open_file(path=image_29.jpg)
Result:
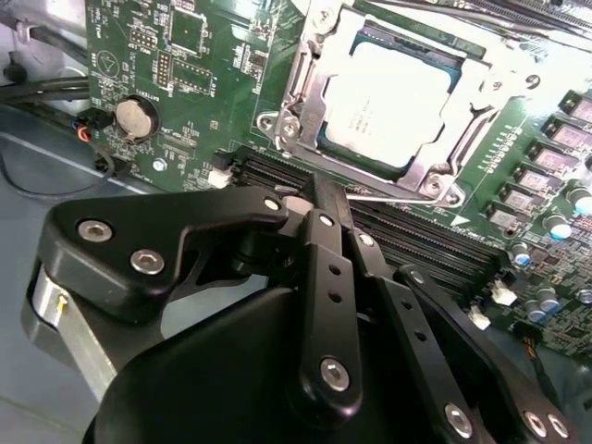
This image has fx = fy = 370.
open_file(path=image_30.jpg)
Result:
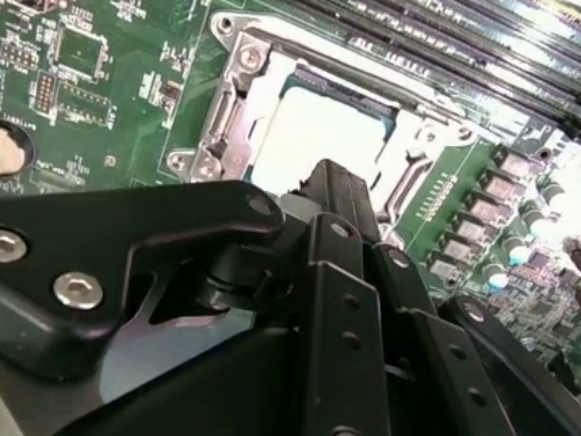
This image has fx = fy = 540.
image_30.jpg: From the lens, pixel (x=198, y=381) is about 74 millimeters away.
